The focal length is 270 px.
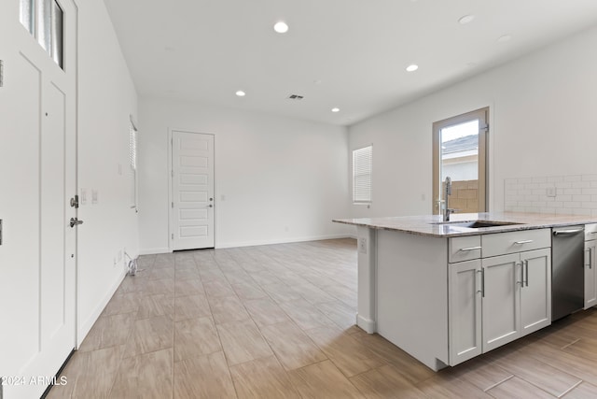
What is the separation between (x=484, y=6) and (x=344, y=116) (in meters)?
3.75

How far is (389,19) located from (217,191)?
427 centimetres

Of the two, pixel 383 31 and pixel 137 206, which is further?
pixel 137 206

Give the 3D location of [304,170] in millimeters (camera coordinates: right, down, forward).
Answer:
(150, -715, 6648)

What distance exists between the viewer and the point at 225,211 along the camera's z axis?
18.9 ft

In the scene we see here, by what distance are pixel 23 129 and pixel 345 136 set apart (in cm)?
650

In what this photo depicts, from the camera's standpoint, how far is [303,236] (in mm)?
6641

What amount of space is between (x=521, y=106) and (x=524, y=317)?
9.50ft

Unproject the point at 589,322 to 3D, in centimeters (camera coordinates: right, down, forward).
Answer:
(254, 107, 235)

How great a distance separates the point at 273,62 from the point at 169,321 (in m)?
3.38

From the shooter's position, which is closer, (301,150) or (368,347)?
(368,347)

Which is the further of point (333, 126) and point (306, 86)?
point (333, 126)

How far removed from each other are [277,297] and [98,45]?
3047mm

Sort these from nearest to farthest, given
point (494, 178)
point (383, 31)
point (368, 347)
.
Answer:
point (368, 347) → point (383, 31) → point (494, 178)

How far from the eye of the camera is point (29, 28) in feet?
4.72

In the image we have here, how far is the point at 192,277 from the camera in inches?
146

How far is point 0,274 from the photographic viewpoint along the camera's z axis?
1140 mm

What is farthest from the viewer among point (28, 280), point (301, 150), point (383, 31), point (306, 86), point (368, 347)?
point (301, 150)

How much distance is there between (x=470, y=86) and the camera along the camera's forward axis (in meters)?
4.12

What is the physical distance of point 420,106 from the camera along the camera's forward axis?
16.4ft

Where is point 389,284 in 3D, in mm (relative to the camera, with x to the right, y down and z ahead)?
(687, 641, 2029)

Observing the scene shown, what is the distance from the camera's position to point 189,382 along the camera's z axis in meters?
1.60

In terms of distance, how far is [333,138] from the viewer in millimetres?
6977
